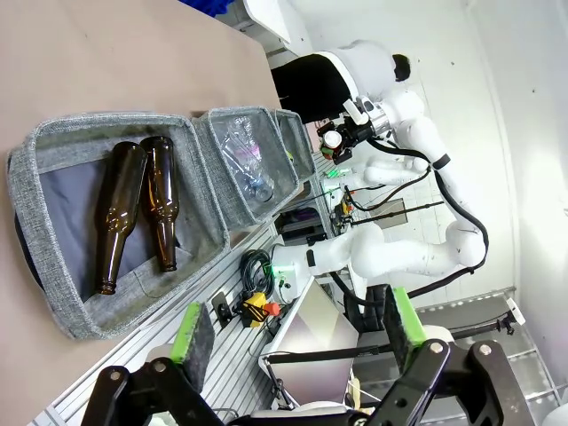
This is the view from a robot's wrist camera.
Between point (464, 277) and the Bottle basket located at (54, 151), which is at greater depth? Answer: For point (464, 277) versus the Bottle basket located at (54, 151), the deeper object is point (464, 277).
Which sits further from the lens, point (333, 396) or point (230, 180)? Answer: Of point (230, 180) and point (333, 396), the more remote from the camera is point (333, 396).
